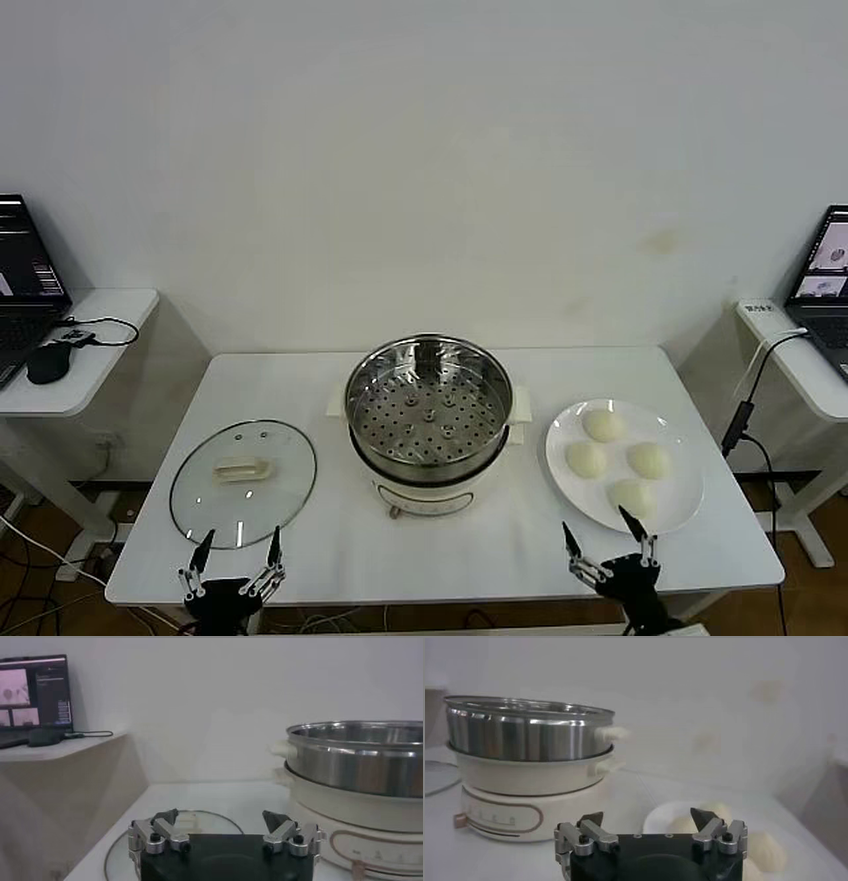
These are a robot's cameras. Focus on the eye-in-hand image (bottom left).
**How much distance separates the camera from the cover at (118, 850), in mm? A rough figure will do. Leave out the unit.**
464

**Along the viewing direction, how far away is the point at (155, 764), in mm? A rough figure will do. Leave out the unit.**
812

**Need depth of the point at (33, 665) from the camera. I need it in mm. A rough figure will do. Leave out the unit.**
727

**The point at (46, 709) is how far from the camera, in mm? A rough figure will do. Leave out the unit.**
741

